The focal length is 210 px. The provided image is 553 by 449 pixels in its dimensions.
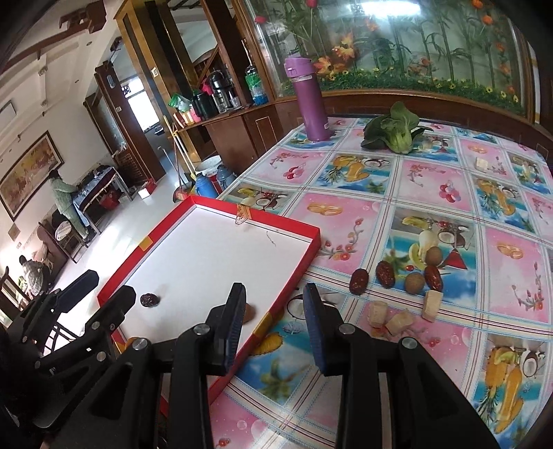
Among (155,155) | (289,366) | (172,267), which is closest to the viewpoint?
(289,366)

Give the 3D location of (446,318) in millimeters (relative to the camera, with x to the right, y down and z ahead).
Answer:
(166, 82, 142)

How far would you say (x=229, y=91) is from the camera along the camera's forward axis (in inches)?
57.34

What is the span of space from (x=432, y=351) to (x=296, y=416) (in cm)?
13.1

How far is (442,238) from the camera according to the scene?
20.2 centimetres

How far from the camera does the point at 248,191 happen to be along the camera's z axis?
0.393 m

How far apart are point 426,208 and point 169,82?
2206 millimetres

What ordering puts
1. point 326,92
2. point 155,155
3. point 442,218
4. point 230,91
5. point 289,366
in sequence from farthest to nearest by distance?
1. point 155,155
2. point 230,91
3. point 326,92
4. point 442,218
5. point 289,366

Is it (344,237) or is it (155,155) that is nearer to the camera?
(344,237)

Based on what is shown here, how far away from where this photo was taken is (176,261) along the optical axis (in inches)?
11.75

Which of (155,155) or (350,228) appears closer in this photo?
(350,228)

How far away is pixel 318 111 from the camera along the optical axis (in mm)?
441

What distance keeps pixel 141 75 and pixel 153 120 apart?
3.290m

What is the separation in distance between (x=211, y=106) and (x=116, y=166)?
11.207ft

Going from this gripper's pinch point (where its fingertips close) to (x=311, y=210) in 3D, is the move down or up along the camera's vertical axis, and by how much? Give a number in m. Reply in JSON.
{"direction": "up", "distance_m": 0.070}

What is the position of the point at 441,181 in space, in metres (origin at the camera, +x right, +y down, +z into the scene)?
(0.278, -0.086, 0.266)

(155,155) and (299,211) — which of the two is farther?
(155,155)

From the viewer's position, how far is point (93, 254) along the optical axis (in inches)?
87.69

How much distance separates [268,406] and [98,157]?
5.266 m

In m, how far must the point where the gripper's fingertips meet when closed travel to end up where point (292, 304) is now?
0.094

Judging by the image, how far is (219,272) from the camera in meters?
0.264

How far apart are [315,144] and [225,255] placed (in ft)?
1.172

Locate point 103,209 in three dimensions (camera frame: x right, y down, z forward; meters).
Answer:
(-3.298, -0.473, 3.124)

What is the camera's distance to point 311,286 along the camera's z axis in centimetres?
11.7

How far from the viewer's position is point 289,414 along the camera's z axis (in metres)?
0.132

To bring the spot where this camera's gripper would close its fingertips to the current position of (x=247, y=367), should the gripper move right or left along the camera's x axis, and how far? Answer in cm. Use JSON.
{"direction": "left", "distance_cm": 2.7}

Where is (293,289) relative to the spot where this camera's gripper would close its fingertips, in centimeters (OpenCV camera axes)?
(2.0, 2.4, 9.5)
